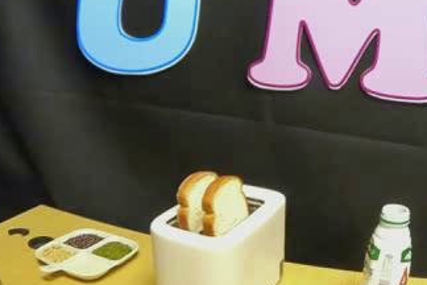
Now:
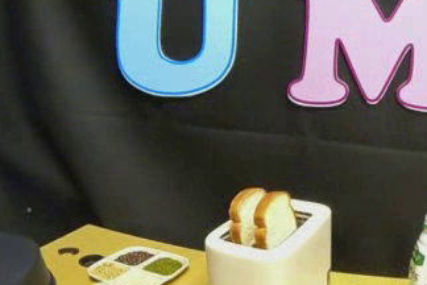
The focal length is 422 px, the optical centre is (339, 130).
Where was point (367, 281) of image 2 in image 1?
[321, 274]
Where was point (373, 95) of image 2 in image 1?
[336, 80]
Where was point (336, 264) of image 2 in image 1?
[289, 255]
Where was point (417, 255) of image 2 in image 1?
[372, 248]
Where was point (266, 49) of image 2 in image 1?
[229, 29]
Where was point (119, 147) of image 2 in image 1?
[74, 126]
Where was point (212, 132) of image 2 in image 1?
[169, 113]
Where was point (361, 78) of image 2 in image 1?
[324, 62]
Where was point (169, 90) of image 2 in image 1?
[126, 67]
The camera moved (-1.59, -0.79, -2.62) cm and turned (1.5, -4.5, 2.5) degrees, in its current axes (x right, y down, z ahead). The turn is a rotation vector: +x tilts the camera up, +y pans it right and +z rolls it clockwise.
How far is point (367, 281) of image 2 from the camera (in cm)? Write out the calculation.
In image 1: (321, 274)
Lens distortion: too large to triangulate
Estimated depth ≈ 71.2 cm
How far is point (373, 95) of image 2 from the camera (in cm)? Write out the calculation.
In image 1: (336, 80)
Lens distortion: too large to triangulate
Estimated depth ≈ 78.5 cm
